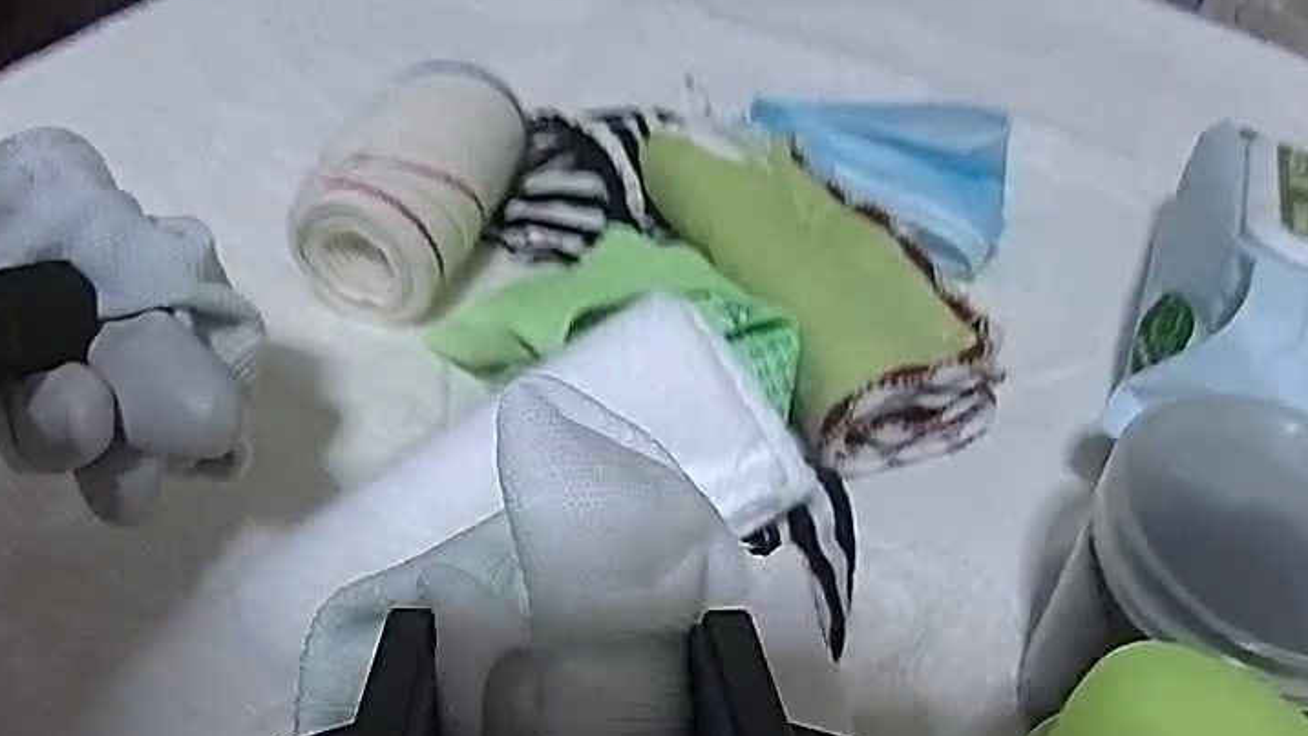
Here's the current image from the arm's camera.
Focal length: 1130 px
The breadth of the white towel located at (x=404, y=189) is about 4.7 centimeters.
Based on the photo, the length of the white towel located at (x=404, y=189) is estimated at 7.7 centimeters.
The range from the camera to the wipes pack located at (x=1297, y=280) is 20.8 centimeters.
